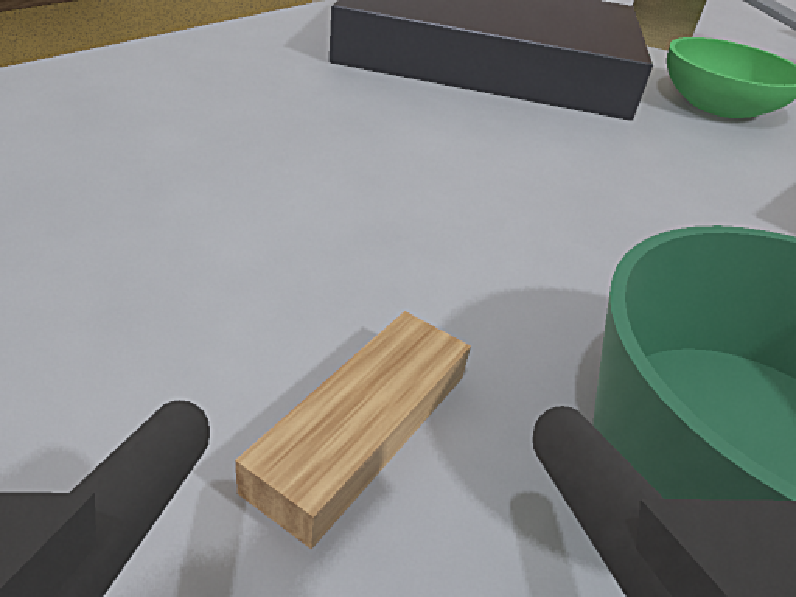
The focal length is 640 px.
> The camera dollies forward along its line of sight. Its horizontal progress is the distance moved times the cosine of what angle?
39°
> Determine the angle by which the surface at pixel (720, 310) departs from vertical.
12°
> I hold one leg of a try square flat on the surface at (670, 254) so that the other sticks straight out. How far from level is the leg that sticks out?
12°
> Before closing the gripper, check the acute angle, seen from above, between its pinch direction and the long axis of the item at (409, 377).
55°
